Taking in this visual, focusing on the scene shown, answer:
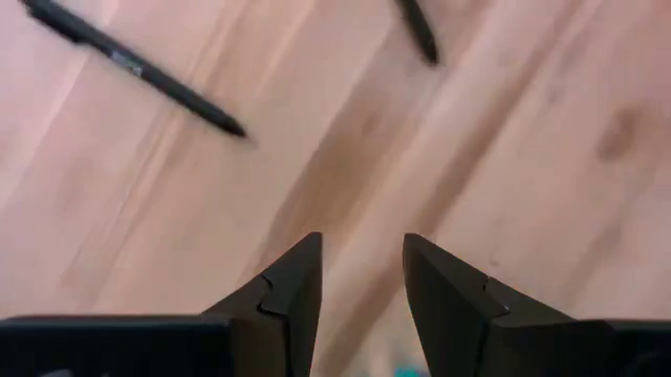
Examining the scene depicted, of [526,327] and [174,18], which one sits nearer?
[526,327]

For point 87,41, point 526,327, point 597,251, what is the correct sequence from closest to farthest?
point 526,327 → point 87,41 → point 597,251

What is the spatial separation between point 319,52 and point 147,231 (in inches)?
5.65

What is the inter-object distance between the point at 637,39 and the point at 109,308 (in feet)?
1.154

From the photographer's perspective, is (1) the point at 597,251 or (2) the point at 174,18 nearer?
(2) the point at 174,18

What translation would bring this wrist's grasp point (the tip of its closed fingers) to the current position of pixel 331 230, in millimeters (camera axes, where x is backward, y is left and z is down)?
(-92, 14, 4)

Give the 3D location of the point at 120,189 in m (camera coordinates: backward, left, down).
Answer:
(-0.194, 0.126, -0.002)

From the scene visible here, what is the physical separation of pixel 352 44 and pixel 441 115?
0.066 m

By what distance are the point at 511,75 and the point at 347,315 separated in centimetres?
17.3

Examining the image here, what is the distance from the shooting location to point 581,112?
201mm

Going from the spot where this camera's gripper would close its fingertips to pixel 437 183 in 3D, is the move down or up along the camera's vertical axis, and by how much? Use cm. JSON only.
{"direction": "up", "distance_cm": 2.4}

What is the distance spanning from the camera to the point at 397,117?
0.197 m

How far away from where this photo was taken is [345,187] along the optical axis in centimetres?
20.0

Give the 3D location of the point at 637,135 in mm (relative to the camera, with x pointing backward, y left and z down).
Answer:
(-204, -182, -34)

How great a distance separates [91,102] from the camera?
0.189 metres

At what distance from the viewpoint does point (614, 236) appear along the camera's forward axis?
209 millimetres

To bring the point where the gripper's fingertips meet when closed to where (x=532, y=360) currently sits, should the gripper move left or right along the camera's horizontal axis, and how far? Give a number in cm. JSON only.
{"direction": "right", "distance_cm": 1.7}

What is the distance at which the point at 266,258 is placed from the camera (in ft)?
0.661

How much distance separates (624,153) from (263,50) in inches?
8.83

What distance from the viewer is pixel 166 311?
0.661ft

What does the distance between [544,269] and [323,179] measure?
14.8 cm

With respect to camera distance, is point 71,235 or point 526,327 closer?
point 526,327

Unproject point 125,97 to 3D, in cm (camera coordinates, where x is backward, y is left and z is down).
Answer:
(-19.0, 12.0, -5.3)

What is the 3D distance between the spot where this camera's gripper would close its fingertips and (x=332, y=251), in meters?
0.096

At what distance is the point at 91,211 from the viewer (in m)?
0.194

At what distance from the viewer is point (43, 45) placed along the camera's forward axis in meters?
0.185

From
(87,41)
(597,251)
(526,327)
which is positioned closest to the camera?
(526,327)
